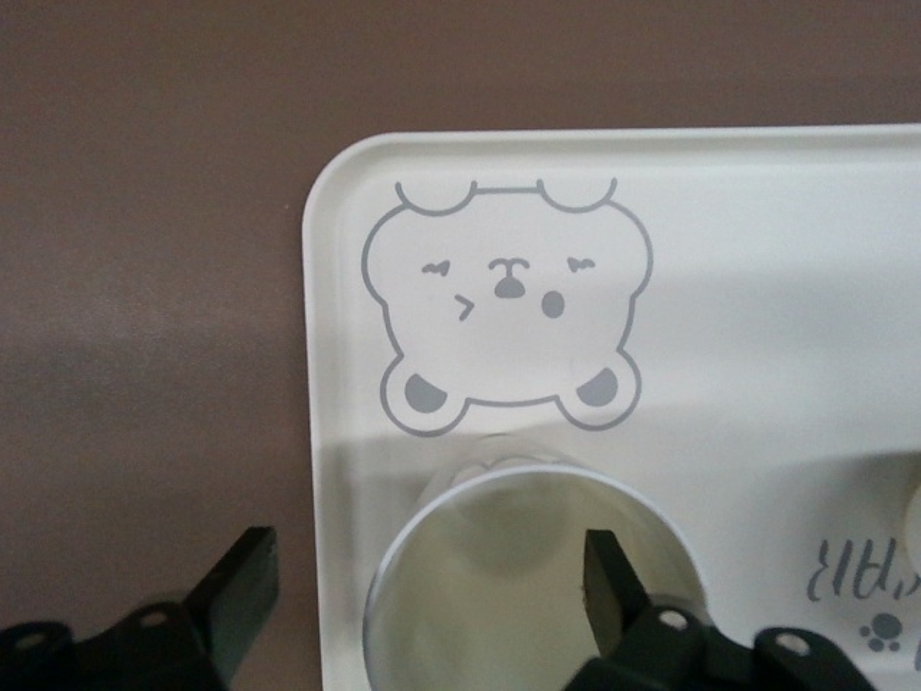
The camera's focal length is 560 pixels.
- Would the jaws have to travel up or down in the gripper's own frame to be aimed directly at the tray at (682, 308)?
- up
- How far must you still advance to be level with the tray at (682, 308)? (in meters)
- roughly 0.045 meters
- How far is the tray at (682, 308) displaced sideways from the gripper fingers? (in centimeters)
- right: 8.9 centimeters
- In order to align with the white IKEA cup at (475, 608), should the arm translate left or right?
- right
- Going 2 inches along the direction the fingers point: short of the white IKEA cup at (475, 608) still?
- no
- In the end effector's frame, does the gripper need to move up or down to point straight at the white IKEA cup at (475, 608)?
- down
